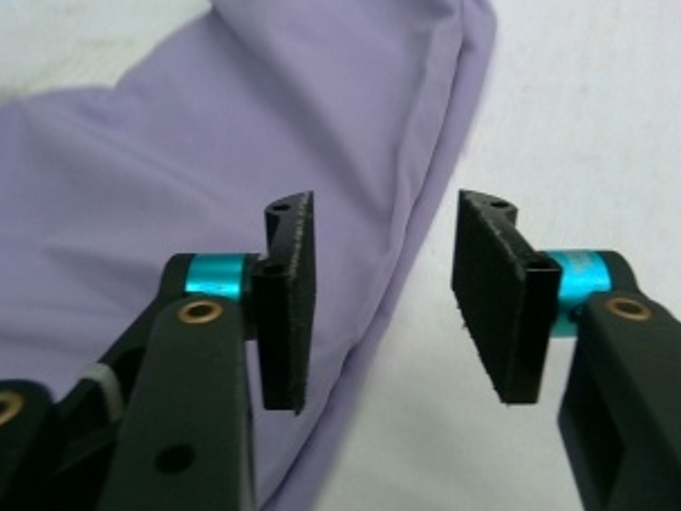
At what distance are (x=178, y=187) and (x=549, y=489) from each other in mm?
174

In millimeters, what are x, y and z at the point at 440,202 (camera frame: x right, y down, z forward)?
(38, -20, 187)

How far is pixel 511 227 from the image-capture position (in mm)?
95

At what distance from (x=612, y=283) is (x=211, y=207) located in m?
0.158

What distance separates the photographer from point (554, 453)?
0.420 ft

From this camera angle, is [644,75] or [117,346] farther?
[644,75]

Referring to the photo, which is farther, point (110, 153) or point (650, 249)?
point (110, 153)

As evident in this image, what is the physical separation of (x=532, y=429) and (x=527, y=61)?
6.82 inches

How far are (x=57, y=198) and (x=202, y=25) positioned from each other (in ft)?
0.451

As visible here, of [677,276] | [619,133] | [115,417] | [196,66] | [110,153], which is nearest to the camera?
[115,417]

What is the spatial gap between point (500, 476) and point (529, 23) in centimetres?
22.1

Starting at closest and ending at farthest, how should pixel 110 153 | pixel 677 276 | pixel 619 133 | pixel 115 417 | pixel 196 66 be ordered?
1. pixel 115 417
2. pixel 677 276
3. pixel 619 133
4. pixel 110 153
5. pixel 196 66

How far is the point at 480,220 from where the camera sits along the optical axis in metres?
0.099

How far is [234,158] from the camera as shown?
221 mm

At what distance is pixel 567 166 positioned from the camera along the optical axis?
7.32 inches

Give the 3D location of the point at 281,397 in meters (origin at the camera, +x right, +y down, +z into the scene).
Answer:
(-0.011, 0.026, 0.088)

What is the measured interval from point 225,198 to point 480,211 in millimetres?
132

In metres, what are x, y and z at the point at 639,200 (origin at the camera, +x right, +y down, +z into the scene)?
(0.106, -0.020, 0.171)

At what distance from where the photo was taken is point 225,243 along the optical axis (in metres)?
0.190

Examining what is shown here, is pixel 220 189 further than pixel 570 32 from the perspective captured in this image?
No

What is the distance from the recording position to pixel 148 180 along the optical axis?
212 mm

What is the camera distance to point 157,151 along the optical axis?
229 millimetres

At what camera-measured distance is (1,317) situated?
18.6 cm
